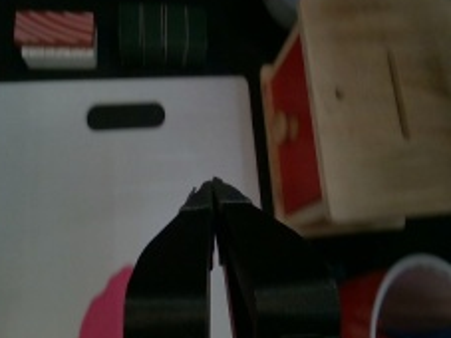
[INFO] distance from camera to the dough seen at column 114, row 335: 29.8 cm
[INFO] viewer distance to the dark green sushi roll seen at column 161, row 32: 35.0 cm
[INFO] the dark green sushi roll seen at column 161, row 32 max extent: 10.1 cm
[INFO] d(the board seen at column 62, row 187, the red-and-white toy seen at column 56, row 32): 12.5 cm
